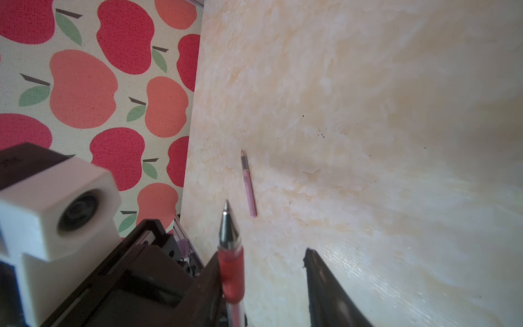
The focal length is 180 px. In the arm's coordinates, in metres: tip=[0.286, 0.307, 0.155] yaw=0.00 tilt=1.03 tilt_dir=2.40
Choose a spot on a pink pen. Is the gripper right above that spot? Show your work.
Pink pen: pixel (249, 187)
Spot straight below the gripper: (370, 223)
Error right in the image ≈ -0.200 m
Error up in the image ≈ 0.033 m
Image right, in the arm's axes = (cos(yaw), sin(yaw)) = (cos(0.00), sin(0.00)) = (1.000, 0.000)
Image up, in the arm's axes = (-sin(yaw), cos(yaw)) = (0.000, 1.000)
Move = error right × image right + error up × image up = -0.200 × (1.000, 0.000) + 0.033 × (0.000, 1.000) = (-0.200, 0.033) m
New position = tip + move = (0.286, 0.307) + (-0.200, 0.033) = (0.086, 0.340) m
Length of the move = √((-0.200)² + 0.033²) = 0.203 m
Lined up (within 0.02 m)? 0.203 ≥ 0.02, so no
